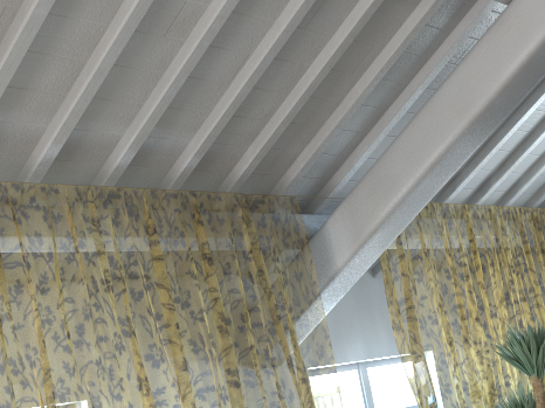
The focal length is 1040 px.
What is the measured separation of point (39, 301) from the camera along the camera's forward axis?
9558mm

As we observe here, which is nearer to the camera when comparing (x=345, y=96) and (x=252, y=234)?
(x=345, y=96)

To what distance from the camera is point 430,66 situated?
6069 millimetres

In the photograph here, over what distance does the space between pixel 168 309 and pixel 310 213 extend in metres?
8.24

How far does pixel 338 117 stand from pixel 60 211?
16.0 ft

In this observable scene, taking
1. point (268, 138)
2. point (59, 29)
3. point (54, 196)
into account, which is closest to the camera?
point (59, 29)

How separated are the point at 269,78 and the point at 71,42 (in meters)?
1.20

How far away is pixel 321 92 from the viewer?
581 centimetres

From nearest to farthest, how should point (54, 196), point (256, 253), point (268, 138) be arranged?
point (268, 138) → point (54, 196) → point (256, 253)

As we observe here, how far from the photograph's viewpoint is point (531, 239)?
49.1 feet

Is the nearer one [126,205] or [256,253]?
[126,205]

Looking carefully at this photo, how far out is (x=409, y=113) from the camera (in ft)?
21.2

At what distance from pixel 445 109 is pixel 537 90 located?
4.99ft

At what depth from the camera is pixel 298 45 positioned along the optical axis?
5387 mm

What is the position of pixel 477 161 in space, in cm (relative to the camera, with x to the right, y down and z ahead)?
(146, -30, 733)

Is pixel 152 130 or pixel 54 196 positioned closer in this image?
pixel 152 130

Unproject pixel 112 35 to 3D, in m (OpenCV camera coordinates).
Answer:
(-0.67, -0.71, 4.64)

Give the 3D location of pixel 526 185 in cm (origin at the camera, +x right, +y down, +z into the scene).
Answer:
(200, -15, 804)

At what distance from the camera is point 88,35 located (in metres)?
4.64

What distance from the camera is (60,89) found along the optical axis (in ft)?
15.8

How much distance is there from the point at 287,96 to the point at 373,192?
0.84m

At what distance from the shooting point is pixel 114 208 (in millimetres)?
9847

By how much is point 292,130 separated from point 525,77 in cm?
133
